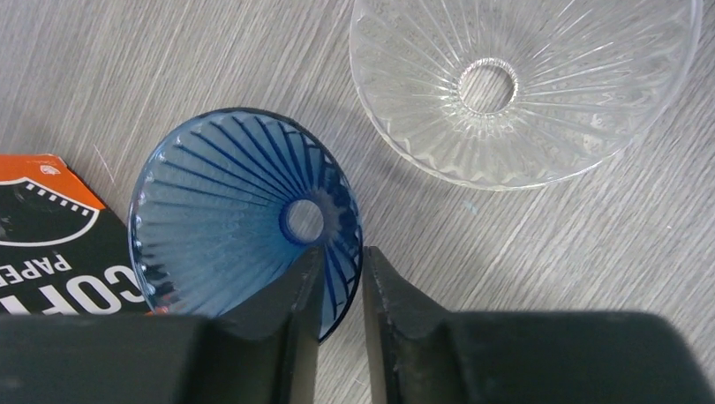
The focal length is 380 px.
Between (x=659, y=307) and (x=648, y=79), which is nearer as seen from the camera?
(x=648, y=79)

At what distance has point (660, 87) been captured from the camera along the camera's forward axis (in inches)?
4.31

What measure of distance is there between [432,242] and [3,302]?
19.4 centimetres

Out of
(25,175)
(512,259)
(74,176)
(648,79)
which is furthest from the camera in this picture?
(74,176)

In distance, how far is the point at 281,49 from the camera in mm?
214

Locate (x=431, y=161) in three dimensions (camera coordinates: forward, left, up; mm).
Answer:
(124, -24, 13)

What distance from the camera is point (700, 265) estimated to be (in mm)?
173

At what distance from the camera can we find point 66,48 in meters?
0.249

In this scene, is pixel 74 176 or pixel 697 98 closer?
pixel 697 98

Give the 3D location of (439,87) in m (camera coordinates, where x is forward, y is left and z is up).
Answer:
(0.188, -0.040, 0.056)

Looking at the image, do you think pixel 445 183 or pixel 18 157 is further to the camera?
pixel 18 157

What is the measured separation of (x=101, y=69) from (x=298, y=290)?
0.238 meters

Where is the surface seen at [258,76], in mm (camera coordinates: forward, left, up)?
(218, 57, 72)

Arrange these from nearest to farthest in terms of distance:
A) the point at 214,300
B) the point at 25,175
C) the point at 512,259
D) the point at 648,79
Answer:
the point at 648,79 → the point at 214,300 → the point at 512,259 → the point at 25,175

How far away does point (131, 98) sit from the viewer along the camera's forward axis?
9.39 inches

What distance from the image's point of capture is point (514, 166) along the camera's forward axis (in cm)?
12.6

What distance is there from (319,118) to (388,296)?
14.0 cm

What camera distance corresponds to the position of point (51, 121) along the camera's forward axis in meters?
0.254

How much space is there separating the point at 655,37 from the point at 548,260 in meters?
0.105

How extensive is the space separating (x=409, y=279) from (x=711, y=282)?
13.5 cm

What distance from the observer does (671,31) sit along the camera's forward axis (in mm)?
112

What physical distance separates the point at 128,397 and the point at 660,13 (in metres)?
0.159

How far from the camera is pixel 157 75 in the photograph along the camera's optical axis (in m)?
0.233
